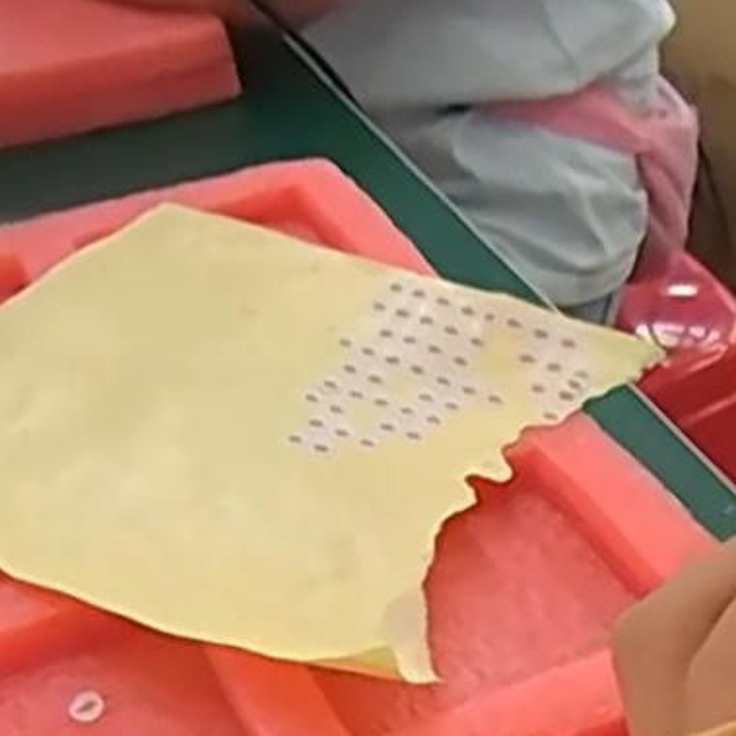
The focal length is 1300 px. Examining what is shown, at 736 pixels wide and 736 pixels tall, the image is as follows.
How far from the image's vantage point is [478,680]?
0.762 ft

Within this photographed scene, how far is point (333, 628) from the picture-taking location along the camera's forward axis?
231 mm

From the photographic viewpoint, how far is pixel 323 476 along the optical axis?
0.265 metres

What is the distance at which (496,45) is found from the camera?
2.250ft

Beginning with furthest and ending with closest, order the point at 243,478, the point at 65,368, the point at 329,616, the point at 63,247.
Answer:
1. the point at 63,247
2. the point at 65,368
3. the point at 243,478
4. the point at 329,616

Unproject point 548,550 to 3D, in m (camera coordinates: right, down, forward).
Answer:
(0.036, 0.037, 0.256)

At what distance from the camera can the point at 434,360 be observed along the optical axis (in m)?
0.296

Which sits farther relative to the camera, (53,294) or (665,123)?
(665,123)

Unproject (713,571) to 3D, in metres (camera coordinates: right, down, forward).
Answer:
(0.050, 0.029, 0.183)

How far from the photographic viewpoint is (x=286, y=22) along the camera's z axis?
492 mm

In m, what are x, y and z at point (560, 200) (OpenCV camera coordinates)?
(0.105, -0.090, 0.715)

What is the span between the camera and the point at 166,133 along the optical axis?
48.6 cm

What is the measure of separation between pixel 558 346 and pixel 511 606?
0.069 meters

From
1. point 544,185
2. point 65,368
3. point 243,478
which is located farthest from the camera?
point 544,185

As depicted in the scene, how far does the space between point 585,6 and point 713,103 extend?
85.8 centimetres

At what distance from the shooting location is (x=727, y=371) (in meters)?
0.883

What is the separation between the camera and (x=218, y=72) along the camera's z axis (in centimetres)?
48.2

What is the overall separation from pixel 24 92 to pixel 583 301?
391 mm

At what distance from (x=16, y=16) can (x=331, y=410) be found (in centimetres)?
38.7

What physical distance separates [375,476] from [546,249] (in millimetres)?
470

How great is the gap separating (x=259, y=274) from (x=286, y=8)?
0.190m

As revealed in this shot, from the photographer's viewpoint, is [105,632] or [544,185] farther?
[544,185]
